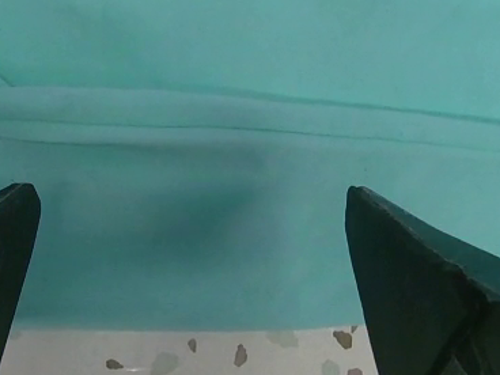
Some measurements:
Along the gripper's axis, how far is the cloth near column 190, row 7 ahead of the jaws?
approx. 7.5 centimetres
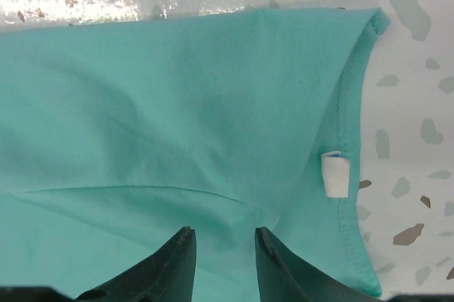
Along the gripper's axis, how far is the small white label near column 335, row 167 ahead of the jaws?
approx. 6.0 centimetres
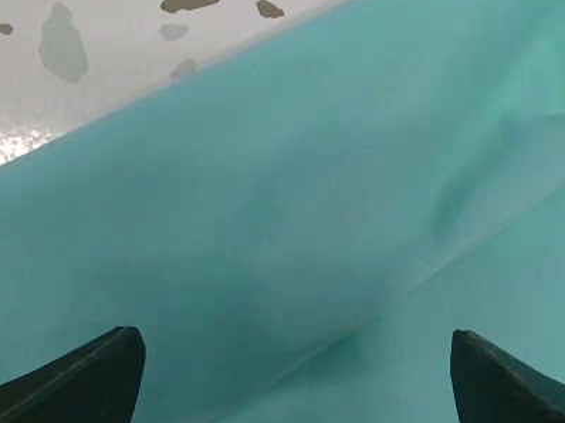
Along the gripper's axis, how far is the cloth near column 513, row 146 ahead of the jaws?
approx. 8.0 centimetres
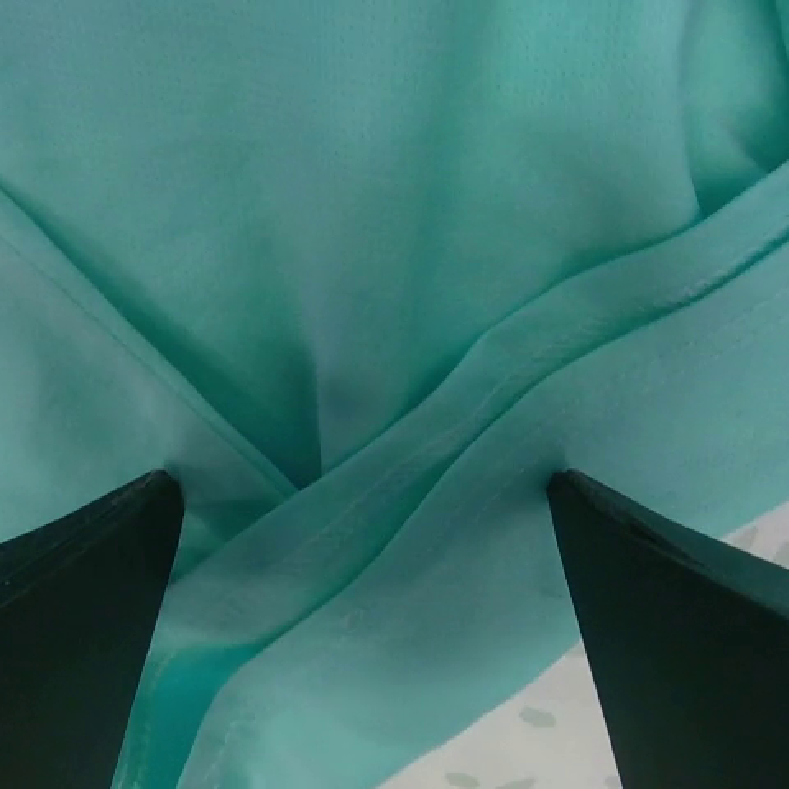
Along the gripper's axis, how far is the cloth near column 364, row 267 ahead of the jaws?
approx. 2.1 centimetres
